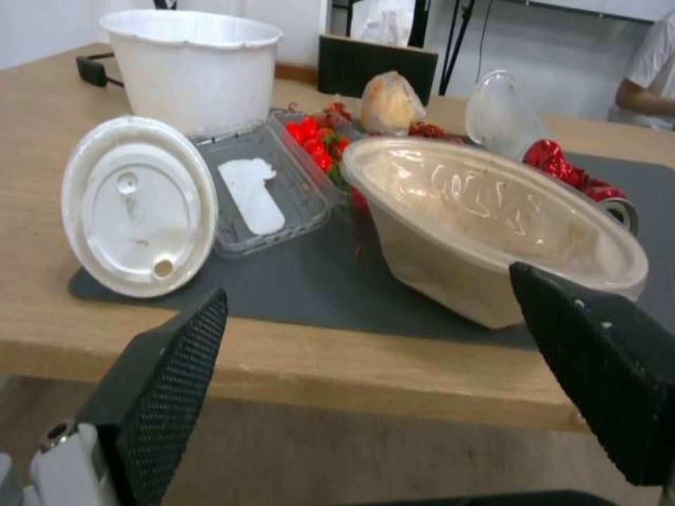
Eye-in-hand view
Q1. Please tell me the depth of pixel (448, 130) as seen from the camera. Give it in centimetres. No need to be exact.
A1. 61 cm, roughly.

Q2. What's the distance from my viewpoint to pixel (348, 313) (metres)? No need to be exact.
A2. I'd say 0.25 m.

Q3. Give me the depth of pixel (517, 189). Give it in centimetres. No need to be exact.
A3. About 29 cm.

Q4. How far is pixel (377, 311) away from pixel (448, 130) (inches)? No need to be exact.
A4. Estimated: 17 in.

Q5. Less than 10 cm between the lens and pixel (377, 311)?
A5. nope

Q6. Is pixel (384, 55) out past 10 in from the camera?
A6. yep

